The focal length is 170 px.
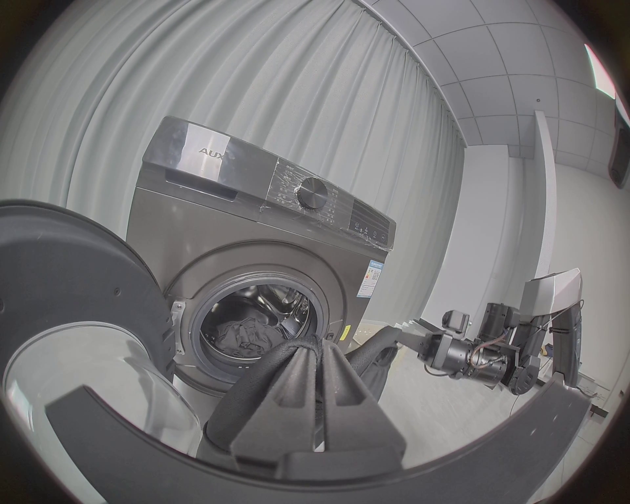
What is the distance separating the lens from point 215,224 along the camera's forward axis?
0.258 m

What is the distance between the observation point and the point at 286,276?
349 millimetres

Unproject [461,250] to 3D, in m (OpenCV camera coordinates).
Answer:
(1.960, -0.008, 1.844)

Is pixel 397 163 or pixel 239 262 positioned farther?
pixel 397 163

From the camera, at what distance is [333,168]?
0.934m

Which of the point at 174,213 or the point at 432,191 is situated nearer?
the point at 174,213

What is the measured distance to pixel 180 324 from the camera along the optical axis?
0.265 metres

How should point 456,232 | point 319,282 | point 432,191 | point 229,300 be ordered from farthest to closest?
point 456,232 → point 432,191 → point 229,300 → point 319,282

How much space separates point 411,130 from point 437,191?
2.455 ft

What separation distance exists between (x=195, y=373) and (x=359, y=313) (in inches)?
18.60

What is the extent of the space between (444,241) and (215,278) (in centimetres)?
250.2

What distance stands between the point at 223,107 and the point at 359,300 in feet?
3.140

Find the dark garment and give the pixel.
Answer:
(263,381)

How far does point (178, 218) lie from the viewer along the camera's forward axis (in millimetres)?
226

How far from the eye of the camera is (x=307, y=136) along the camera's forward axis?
0.819 m

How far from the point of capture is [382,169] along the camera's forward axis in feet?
3.611

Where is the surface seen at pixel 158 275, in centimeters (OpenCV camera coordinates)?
(-26.9, 4.3, 22.9)

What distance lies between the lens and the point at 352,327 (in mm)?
494
